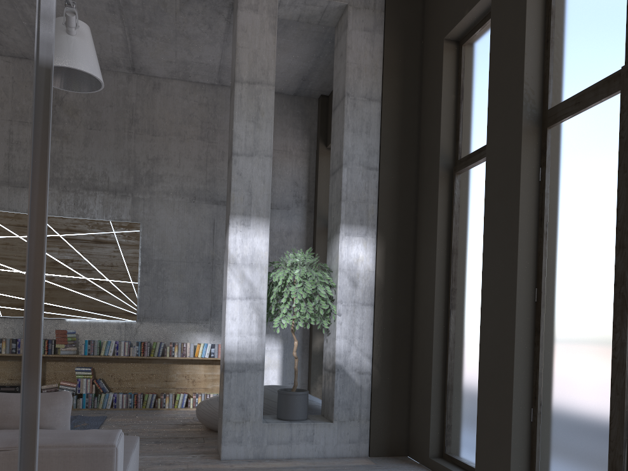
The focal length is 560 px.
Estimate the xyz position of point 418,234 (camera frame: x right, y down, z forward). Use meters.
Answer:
(1.11, 0.00, 6.02)

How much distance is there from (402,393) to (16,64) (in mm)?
7319

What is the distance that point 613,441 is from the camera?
3.24 m

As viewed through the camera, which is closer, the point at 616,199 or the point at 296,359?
the point at 616,199

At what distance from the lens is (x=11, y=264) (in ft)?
26.5

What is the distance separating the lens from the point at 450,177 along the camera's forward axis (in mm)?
5703

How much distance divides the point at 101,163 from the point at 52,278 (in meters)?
1.89

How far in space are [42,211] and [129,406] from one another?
6714mm

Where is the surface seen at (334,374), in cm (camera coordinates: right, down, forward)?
(22, 144, 565)

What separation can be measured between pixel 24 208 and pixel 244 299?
15.3ft

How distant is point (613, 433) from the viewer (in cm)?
325

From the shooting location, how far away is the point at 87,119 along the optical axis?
345 inches

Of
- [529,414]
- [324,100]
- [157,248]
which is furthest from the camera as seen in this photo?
[324,100]

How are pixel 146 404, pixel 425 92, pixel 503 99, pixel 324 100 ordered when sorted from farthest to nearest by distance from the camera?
pixel 324 100
pixel 146 404
pixel 425 92
pixel 503 99

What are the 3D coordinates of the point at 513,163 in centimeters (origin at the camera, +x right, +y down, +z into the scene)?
(153, -54, 442)

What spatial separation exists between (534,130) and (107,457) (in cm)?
372

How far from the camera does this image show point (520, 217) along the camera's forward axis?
426 cm

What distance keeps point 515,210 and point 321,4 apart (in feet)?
10.8

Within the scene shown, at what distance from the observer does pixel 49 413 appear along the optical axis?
281 cm

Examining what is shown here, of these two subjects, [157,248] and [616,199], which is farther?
[157,248]

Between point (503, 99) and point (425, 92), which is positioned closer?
point (503, 99)

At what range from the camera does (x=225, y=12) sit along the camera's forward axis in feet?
23.8

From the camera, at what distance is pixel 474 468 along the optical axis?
4.69 metres
